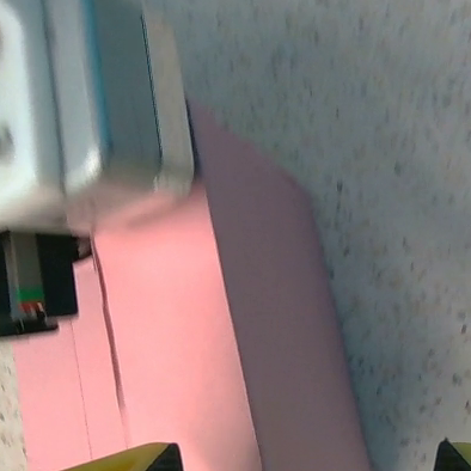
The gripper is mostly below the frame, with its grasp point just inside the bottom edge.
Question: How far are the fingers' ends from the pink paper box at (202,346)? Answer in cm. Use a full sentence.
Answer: The separation between the fingertips and the pink paper box measures 4.2cm.

